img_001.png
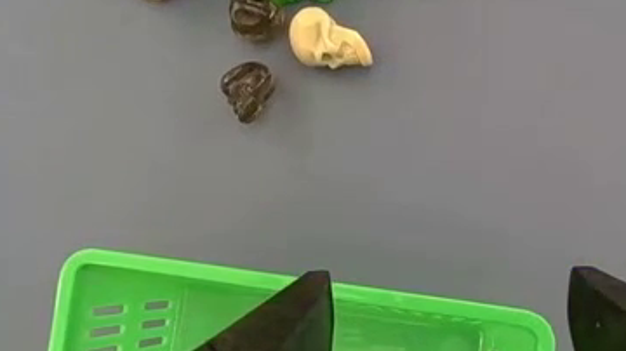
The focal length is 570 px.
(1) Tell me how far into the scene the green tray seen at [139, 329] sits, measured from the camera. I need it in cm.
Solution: 21.5
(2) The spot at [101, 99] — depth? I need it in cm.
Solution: 25.7
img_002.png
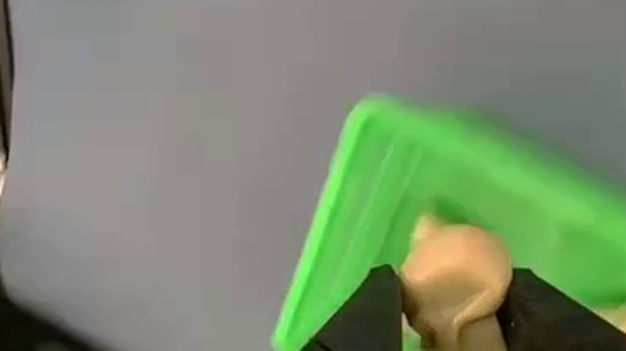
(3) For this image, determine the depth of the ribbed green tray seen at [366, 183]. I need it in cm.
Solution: 18.8
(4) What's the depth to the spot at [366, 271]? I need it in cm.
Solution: 24.0
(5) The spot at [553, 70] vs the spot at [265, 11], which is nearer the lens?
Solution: spot at [553, 70]
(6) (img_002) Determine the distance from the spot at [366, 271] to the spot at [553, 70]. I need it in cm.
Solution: 11.2
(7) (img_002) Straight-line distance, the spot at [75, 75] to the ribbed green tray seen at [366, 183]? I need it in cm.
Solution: 19.1
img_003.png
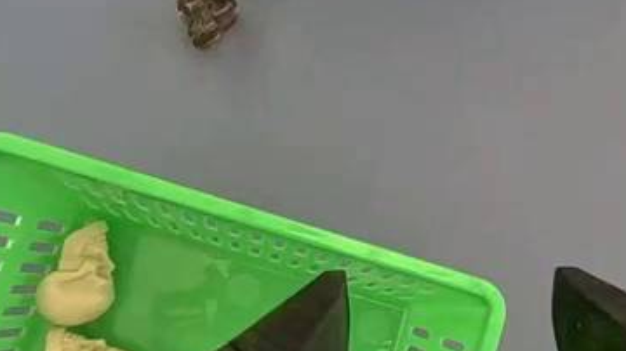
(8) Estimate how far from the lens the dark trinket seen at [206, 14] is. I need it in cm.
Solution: 21.4
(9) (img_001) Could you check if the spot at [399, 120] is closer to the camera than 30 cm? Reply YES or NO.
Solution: YES
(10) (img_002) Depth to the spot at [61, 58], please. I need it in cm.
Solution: 31.0
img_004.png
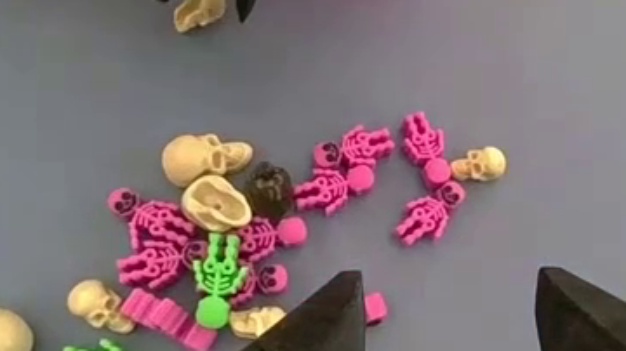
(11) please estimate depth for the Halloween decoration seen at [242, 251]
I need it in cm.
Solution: 22.3
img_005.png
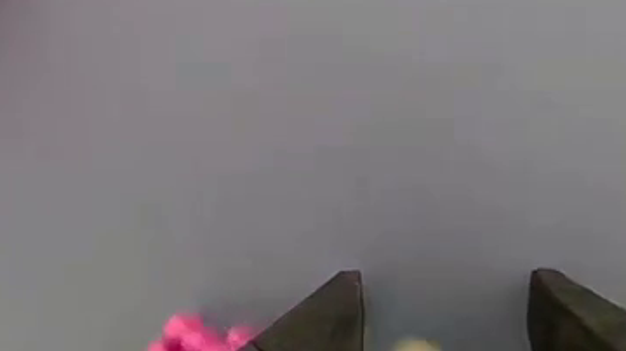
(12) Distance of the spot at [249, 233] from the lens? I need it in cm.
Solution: 11.4
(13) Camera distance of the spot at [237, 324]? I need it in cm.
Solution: 11.2
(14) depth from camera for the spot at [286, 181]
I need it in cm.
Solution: 11.4
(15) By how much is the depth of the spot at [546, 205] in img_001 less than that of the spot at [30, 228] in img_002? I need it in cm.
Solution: 17.0
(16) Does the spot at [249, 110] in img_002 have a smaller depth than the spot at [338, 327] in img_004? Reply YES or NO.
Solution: NO
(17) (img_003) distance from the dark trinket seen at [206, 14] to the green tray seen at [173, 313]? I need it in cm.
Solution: 10.8
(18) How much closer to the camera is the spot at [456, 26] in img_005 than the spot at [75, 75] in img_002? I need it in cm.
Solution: 19.8
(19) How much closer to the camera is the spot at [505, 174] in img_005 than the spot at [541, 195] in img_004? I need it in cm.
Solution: 14.1
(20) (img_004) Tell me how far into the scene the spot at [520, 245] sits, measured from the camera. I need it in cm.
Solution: 23.8
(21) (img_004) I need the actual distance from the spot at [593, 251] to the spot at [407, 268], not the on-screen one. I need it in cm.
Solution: 8.7
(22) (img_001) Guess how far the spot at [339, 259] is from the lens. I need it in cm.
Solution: 22.4
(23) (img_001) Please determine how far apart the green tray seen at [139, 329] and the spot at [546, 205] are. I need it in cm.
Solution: 16.0
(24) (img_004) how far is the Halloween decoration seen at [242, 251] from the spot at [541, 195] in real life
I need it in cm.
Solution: 13.5
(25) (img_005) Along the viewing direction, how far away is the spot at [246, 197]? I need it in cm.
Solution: 11.6
